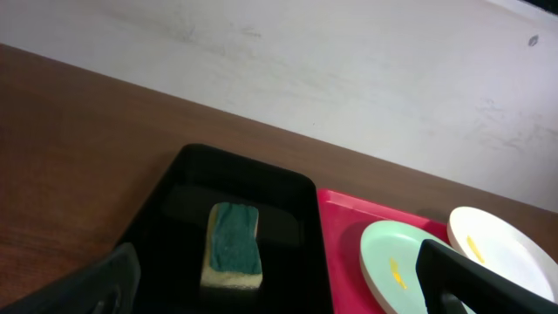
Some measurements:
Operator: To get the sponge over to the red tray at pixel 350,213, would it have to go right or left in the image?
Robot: right
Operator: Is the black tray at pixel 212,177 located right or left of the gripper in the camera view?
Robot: left
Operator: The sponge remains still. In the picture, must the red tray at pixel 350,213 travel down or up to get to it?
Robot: down
